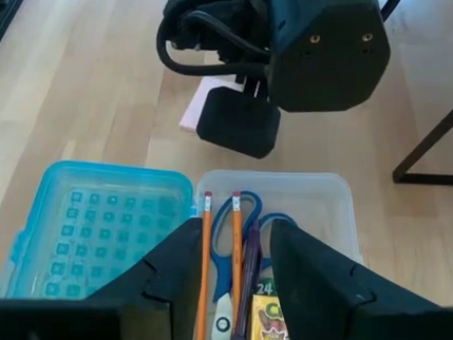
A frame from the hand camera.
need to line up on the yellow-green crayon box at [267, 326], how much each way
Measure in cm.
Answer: Right by 3.3 centimeters; down by 12.9 centimeters
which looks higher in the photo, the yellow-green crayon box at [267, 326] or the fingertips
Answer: The fingertips
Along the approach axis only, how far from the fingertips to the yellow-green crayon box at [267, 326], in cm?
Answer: 9.7 centimeters
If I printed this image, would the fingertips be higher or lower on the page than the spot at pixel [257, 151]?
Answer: Lower
